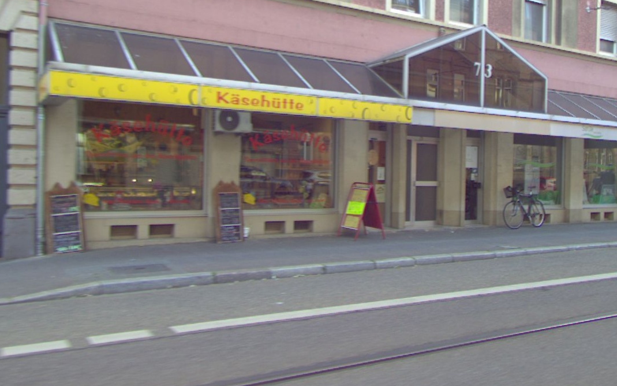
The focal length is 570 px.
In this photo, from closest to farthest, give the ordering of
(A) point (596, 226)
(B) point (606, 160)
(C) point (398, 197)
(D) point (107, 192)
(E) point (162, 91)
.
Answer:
1. (E) point (162, 91)
2. (D) point (107, 192)
3. (C) point (398, 197)
4. (A) point (596, 226)
5. (B) point (606, 160)

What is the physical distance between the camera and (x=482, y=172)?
1530 cm

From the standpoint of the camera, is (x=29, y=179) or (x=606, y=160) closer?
(x=29, y=179)

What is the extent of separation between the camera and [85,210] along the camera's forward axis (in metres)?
10.1

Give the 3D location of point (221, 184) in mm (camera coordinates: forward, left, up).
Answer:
(11102, 1708, 177)

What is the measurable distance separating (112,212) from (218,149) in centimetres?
227

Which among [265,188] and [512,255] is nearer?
[512,255]

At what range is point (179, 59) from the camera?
9.56 metres

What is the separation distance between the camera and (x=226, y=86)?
9.45 m

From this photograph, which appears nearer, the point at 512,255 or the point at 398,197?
the point at 512,255

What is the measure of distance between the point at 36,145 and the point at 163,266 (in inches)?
132

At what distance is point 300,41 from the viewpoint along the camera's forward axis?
469 inches

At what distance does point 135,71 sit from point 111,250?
2.89m

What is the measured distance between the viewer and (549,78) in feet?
52.7

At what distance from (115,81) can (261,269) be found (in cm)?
348

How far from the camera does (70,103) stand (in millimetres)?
9677

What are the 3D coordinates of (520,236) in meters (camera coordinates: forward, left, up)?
(12.55, -4.65, -0.91)

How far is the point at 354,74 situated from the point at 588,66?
914cm

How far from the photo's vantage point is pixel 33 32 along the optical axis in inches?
363

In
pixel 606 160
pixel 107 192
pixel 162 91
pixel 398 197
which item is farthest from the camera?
pixel 606 160

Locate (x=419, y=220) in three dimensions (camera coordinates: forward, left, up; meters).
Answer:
(14.63, -2.84, -0.66)

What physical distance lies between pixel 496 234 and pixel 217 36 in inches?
287

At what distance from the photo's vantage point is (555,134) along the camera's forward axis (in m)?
17.2
